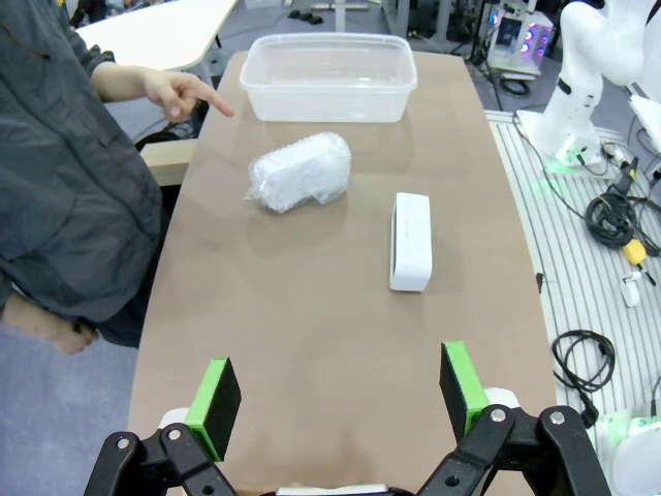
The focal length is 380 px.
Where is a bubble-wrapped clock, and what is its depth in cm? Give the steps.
Pixel: (301, 171)
Edge pixels: (289, 144), (308, 199)
Apparent span = sqrt((308 - 289)**2 + (199 - 144)**2) = 58 px
True span ~ 9.1 cm
Depth = focal length * true span / apparent span = 380 * 9.1 / 58 = 59.6 cm
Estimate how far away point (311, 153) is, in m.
0.552
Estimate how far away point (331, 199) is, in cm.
61.2
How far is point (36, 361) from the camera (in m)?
1.344
